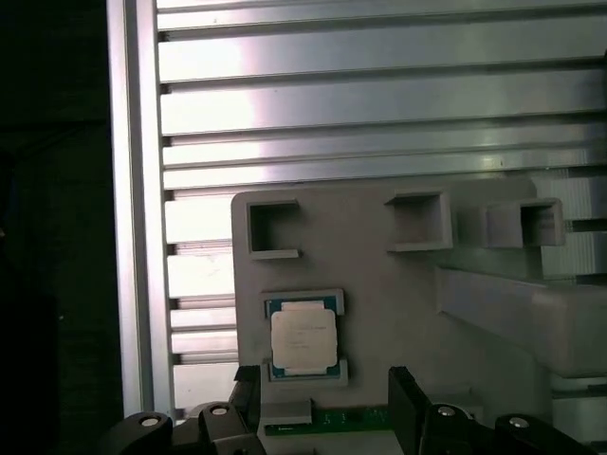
Quick one: depth of the surface at <156, 409>, in inches? Answer in JSON. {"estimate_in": 10.7}
Which one is closer up, the surface at <550, 214> or the surface at <169, 387>? Answer in JSON. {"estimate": "surface at <550, 214>"}
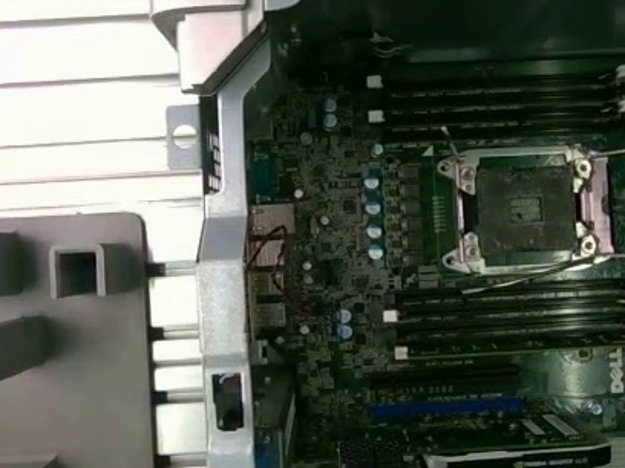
Quick one: depth of the surface at <279, 372>, in inches? Answer in JSON. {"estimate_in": 13.6}
Which one is closer up, the surface at <383, 72> or the surface at <596, 461>? Answer in JSON. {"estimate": "surface at <596, 461>"}
